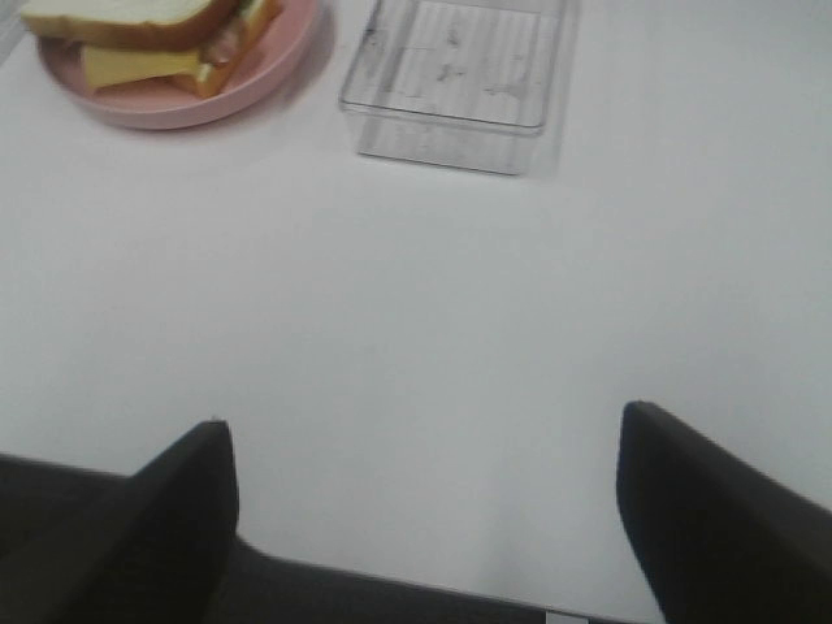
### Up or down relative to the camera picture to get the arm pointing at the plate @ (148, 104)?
Up.

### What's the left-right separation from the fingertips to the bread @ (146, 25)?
Left 17.3 cm.

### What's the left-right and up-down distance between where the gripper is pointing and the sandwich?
Left 14.8 cm and up 6.8 cm.

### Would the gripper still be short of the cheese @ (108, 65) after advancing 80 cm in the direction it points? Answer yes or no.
No.

